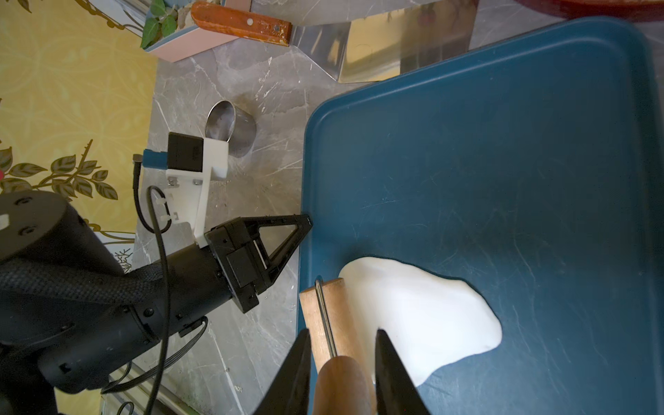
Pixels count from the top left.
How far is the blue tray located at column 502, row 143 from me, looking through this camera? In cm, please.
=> 18.2 cm.
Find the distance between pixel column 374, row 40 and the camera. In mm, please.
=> 261 mm.
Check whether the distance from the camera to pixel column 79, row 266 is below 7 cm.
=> No.
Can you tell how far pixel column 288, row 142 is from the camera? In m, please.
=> 0.309 m.
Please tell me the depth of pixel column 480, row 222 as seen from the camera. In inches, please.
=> 7.2 in.
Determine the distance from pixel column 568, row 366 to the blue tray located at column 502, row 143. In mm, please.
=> 151 mm.
